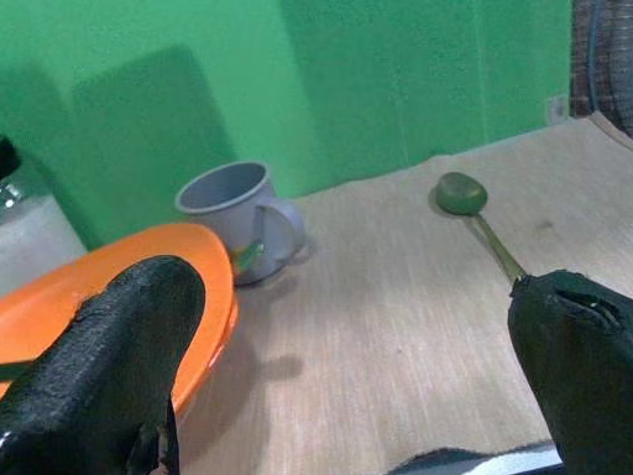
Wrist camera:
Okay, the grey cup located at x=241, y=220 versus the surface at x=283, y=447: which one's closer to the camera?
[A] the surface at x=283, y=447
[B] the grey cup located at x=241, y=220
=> A
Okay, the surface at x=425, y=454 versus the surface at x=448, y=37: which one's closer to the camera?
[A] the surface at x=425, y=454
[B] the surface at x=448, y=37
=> A
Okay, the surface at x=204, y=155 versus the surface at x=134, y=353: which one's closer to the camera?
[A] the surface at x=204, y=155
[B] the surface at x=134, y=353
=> B
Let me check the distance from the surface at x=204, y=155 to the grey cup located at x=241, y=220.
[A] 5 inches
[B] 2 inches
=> A
